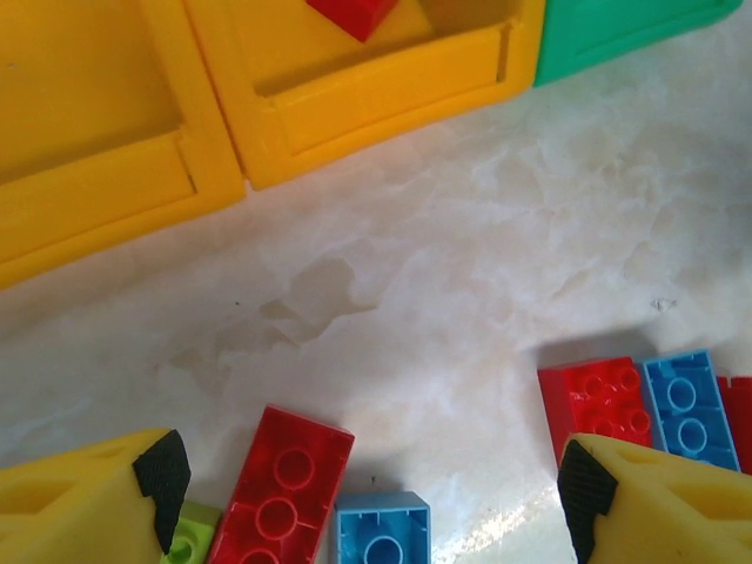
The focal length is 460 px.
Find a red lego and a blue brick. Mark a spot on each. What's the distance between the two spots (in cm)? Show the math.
Red lego: pixel (273, 523), depth: about 14.8 cm
Blue brick: pixel (679, 387), depth: about 18.6 cm
Difference across the image: about 16.1 cm
Depth difference = 18.6 - 14.8 = 3.8 cm
Distance = sqrt(difference across the image^2 + depth difference^2) = sqrt(16.1^2 + 3.8^2) = 16.5 cm
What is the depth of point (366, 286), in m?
0.19
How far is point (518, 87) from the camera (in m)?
0.18
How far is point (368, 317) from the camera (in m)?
0.19
